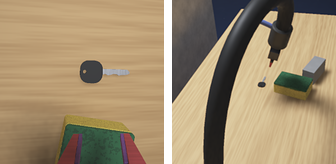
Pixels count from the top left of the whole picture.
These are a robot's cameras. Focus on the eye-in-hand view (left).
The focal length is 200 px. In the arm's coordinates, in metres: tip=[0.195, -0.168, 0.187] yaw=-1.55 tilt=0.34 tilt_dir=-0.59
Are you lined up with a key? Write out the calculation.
Key: at (97, 71)
Where the gripper would land: (83, 102)
Error right in the image ~ 0.016 m
Error up in the image ~ 0.036 m
Image right, in the arm's axes = (cos(yaw), sin(yaw)) = (cos(-1.55), sin(-1.55)) = (0.021, -1.000)
Image up, in the arm's axes = (-sin(yaw), cos(yaw)) = (1.000, 0.021)
Move = error right * image right + error up * image up = 0.016 * (0.021, -1.000) + 0.036 * (1.000, 0.021) = (0.036, -0.015) m
Goal = tip + move = (0.195, -0.168) + (0.036, -0.015) = (0.231, -0.183) m
Distance to move = sqrt(0.036**2 + (-0.015)**2) = 0.039 m
Lined up (within 0.02 m)? 0.039 >= 0.02, so no
